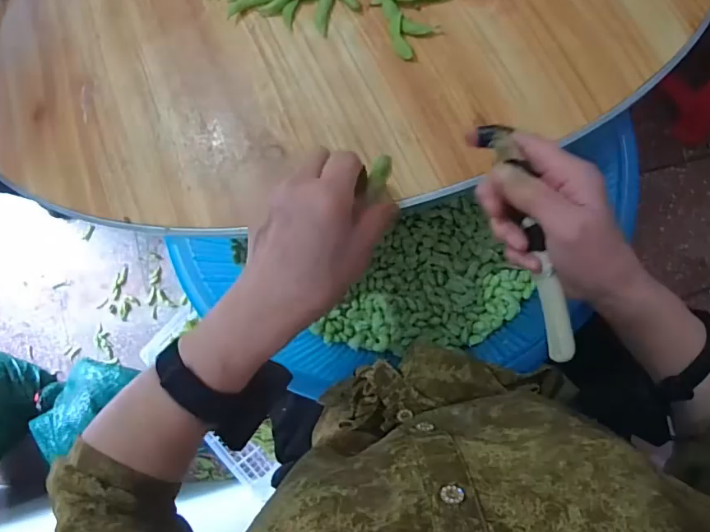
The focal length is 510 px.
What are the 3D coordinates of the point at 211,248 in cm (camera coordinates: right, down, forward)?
(-12.8, -1.6, 43.9)

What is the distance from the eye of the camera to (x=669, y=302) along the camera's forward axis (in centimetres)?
28.9

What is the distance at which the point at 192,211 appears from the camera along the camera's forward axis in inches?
15.77

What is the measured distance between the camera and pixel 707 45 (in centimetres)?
71.0

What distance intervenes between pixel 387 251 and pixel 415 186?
0.150 m

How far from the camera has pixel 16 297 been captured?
133.5 cm

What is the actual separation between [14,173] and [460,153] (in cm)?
44.0

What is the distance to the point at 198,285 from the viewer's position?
1.410 ft

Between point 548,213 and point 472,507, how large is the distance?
0.556 feet

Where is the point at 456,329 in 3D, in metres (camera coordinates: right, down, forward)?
(0.095, 0.060, 0.466)

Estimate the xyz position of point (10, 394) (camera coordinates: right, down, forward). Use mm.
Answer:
(-972, 372, 1159)

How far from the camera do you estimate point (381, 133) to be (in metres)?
0.379

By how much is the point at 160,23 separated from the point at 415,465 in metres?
0.431

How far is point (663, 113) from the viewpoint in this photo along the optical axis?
3.509 feet

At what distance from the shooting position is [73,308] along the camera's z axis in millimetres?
1283

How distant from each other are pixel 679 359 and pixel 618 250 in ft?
0.330

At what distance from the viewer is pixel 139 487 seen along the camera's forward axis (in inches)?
11.50

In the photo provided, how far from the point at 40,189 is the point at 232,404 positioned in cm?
30.4
